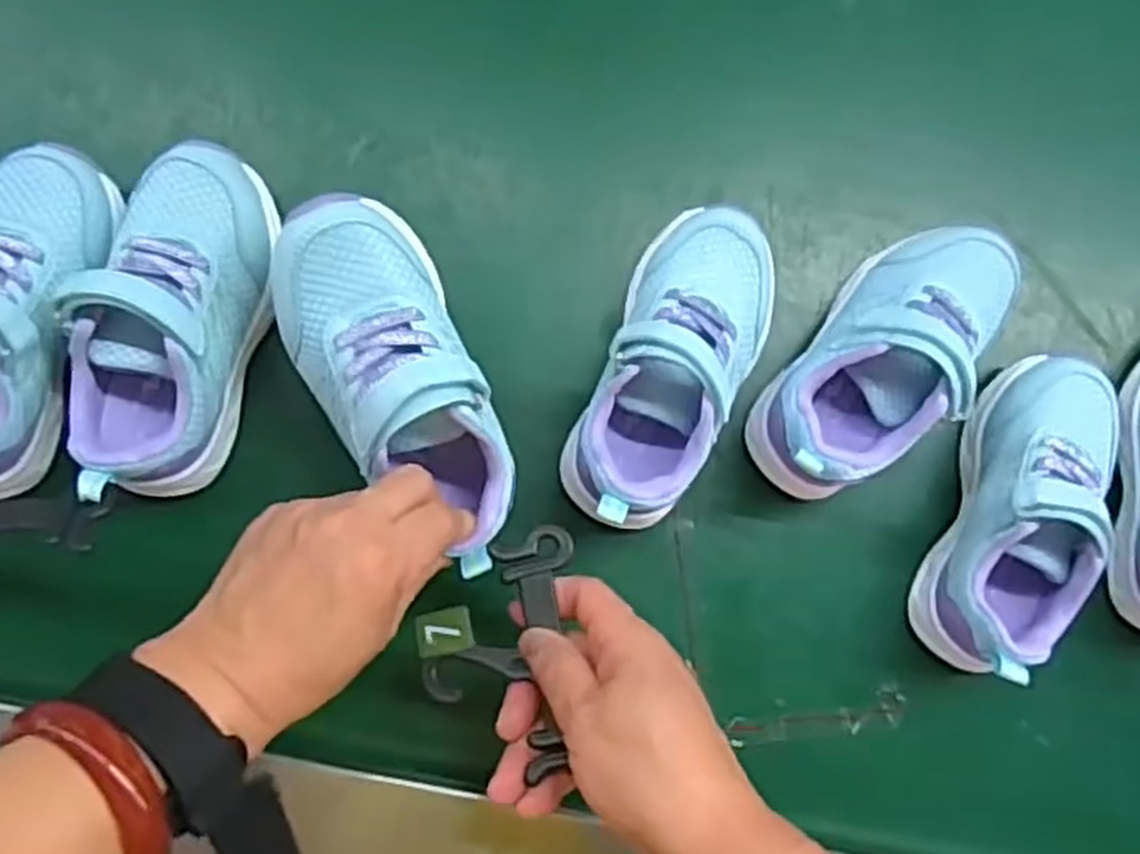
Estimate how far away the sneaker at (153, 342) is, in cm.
41.8
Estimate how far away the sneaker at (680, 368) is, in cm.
43.3
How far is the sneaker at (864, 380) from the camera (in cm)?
44.7
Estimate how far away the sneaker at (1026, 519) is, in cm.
44.3
